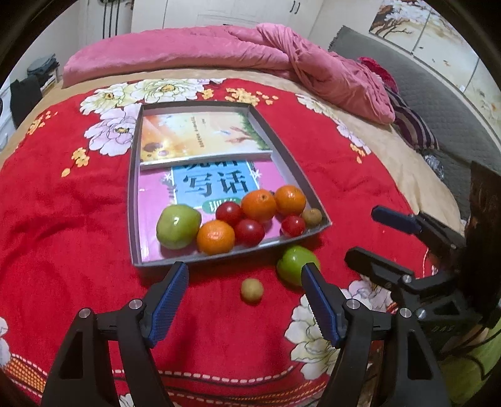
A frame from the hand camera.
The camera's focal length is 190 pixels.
Would you say the red tomato at (249, 232) or the green fruit at (178, 225) is farther from the camera?
Answer:
the red tomato
Does the red tomato at (249, 232) measure less than 2 cm from side to side? Reply YES or NO.
Answer:
NO
What's the spatial distance between the pink duvet at (272, 48) and the green fruit at (178, 225)?
Answer:
around 84.5 cm
